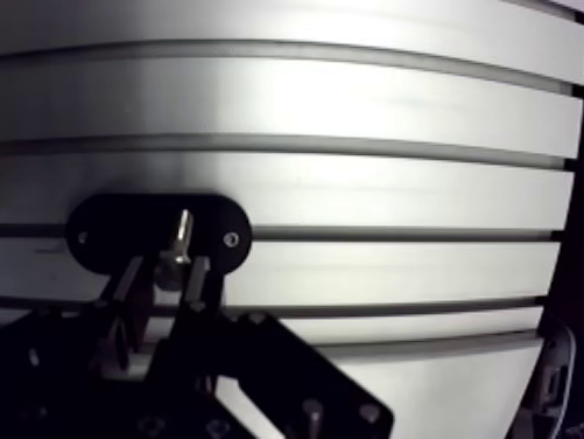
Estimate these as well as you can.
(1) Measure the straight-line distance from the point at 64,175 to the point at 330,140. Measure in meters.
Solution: 0.149 meters
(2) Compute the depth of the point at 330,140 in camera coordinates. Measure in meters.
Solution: 0.243 meters
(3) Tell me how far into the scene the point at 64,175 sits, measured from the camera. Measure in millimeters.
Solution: 224 millimeters
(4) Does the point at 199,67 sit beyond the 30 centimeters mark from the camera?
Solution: Nope
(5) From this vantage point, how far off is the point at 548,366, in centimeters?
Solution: 29.7 centimeters
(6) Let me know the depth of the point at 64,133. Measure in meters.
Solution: 0.217 meters
